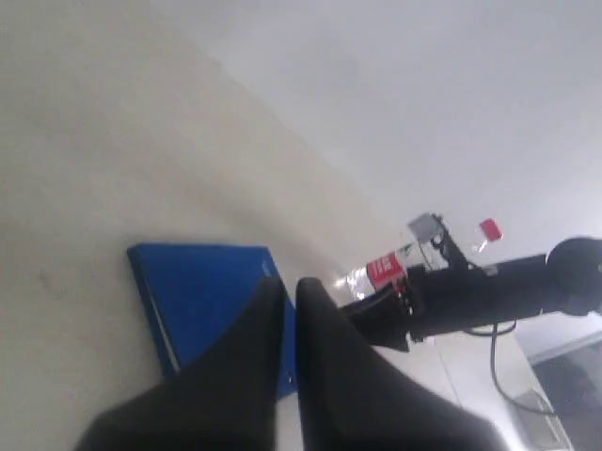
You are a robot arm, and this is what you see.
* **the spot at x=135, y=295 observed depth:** 33.9 cm
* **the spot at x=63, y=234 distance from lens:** 31.4 cm
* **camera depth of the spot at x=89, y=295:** 30.6 cm
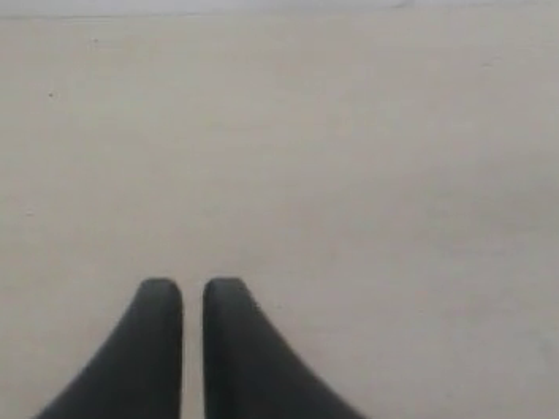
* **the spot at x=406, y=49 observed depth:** 62.9 cm
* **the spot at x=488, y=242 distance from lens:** 44.5 cm
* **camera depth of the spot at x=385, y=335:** 37.6 cm
